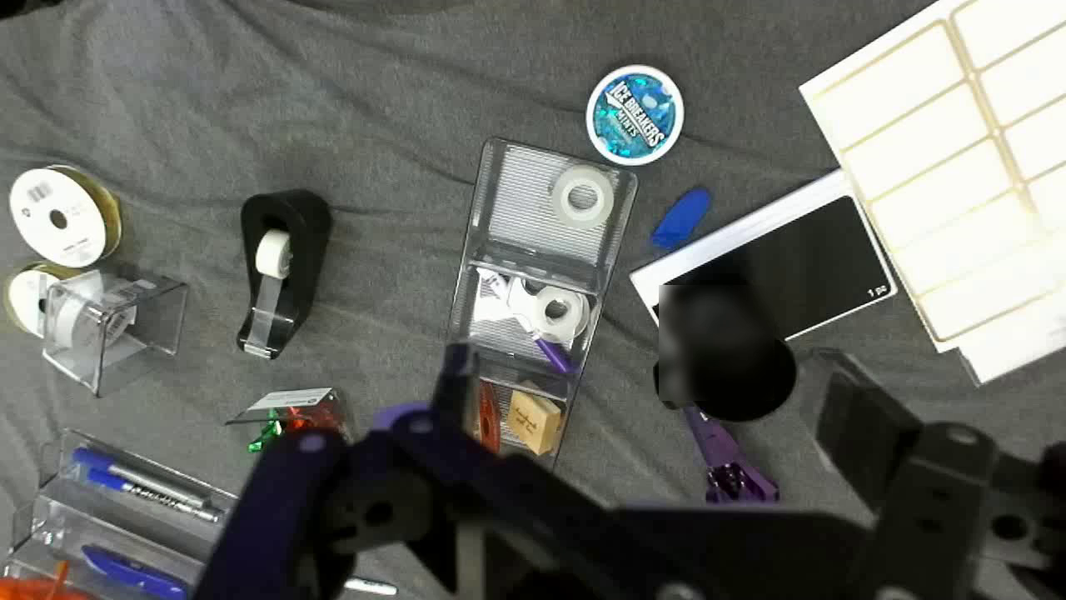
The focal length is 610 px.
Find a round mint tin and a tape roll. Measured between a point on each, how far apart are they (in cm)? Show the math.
Round mint tin: at (634, 114), depth ≈ 50.6 cm
Tape roll: at (560, 199), depth ≈ 54.4 cm
Gap across the image ≈ 8.7 cm
Depth gap = 54.4 - 50.6 = 3.8 cm
Straight-line distance = √(gap across the image² + depth gap²) = √(8.7² + 3.8²) = 9.5 cm
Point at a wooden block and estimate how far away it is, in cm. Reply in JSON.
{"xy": [534, 421], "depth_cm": 59.4}
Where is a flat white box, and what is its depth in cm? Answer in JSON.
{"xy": [821, 267], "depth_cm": 54.6}
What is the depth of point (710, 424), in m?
0.575
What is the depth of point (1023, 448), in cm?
59.5
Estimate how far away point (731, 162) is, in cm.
52.1
